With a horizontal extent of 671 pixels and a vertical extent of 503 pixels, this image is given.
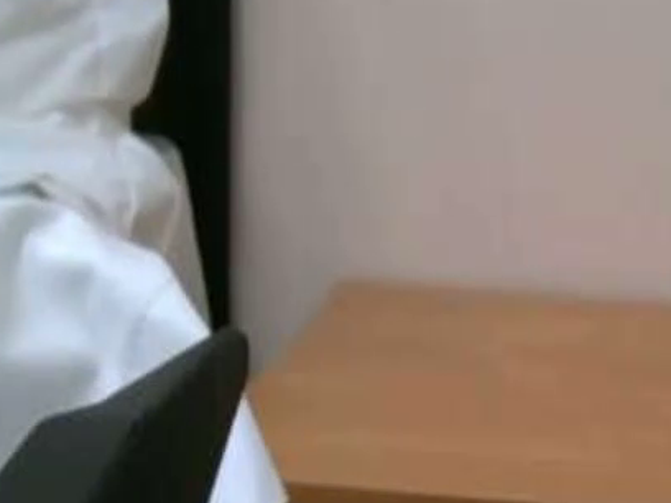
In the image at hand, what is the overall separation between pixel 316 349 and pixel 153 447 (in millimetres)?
440

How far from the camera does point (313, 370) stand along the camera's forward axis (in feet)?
1.632

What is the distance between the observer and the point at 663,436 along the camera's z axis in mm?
393

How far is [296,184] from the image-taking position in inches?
27.75

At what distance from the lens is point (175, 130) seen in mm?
674

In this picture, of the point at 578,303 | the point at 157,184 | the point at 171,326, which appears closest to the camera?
the point at 171,326

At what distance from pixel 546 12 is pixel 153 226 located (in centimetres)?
33.2

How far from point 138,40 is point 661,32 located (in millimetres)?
390

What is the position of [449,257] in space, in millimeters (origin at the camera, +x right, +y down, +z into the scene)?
(98, 4, 680)

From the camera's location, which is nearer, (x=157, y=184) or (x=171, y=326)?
(x=171, y=326)

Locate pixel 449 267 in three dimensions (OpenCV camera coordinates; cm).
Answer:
(9.8, 1.0, 68.0)

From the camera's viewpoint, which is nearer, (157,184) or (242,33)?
(157,184)

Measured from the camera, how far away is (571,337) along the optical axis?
1.772ft

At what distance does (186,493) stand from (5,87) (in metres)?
0.451

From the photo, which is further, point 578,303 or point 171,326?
point 578,303

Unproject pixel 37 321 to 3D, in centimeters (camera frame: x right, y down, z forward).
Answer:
(-5.3, 1.0, 16.0)

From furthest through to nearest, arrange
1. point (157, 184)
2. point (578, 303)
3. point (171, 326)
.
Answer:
point (578, 303) > point (157, 184) > point (171, 326)

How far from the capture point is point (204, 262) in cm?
71.1

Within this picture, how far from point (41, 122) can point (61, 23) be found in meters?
0.058

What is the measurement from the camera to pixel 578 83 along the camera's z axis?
64.1 cm

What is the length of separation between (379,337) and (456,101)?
0.195 m

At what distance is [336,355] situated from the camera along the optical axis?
520mm

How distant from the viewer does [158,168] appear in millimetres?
534
